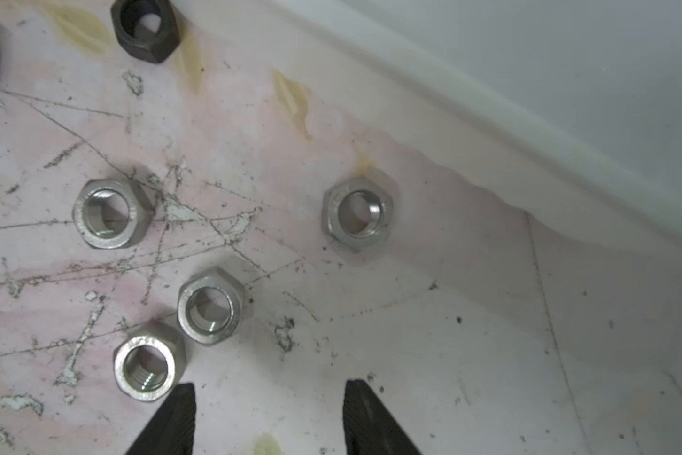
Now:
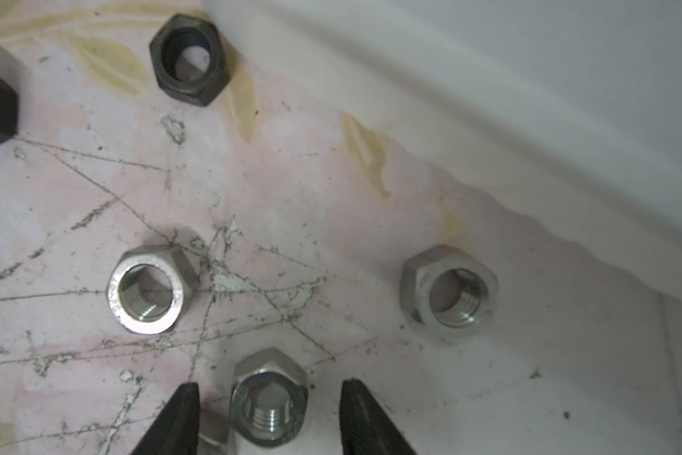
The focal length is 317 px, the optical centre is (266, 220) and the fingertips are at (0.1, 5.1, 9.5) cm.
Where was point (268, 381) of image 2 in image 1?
[212, 292]
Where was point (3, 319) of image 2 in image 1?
out of view
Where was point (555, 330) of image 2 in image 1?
[447, 248]
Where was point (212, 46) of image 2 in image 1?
[162, 10]
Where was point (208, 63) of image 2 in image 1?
[159, 24]
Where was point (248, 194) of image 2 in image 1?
[196, 138]
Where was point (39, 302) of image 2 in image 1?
[14, 232]
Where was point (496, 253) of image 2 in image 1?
[398, 186]
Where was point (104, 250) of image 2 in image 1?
[73, 185]
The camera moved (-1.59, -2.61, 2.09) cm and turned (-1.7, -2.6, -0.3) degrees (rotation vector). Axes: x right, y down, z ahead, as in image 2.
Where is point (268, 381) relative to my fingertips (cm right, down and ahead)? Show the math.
In image 1: (212, 292)
Lens distortion: small
Corrected for the turn = (212, 292) rotated by (1.7, 2.6, 0.3) degrees = (227, 281)
Disparity in y = 281 − 381 = -100 px
Pixels from centre = 281 − 220 = 61 px
Depth = (focal length × move down − pixels from centre × move ahead) ÷ disparity = (317 × (-2.61) − 61 × 2.09) ÷ (-100) = (-827.37 − 127.49) ÷ (-100) = -954.86 ÷ (-100) = 9.5 cm
Right of the camera ≈ 0.1 cm
Down from the camera ≈ 4.5 cm
From the fingertips = (right, down, depth) − fingertips = (0.1, 4.5, 9.5) − (0.1, 5.1, 9.5) = (0.0, -0.6, 0.0) cm
If I closed now, would that point be between the fingertips? yes
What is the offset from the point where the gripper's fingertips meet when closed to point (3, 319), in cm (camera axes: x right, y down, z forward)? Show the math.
In image 1: out of view, so can't triangulate
Estimated depth ≈ 10.9 cm
Right of the camera ≈ -9.1 cm
Down from the camera ≈ 3.2 cm
From the fingertips = (right, down, depth) − fingertips = (-9.1, 3.2, 10.9) − (0.1, 5.1, 9.5) = (-9.2, -1.9, 1.4) cm
If I closed now, would that point be between the fingertips? no
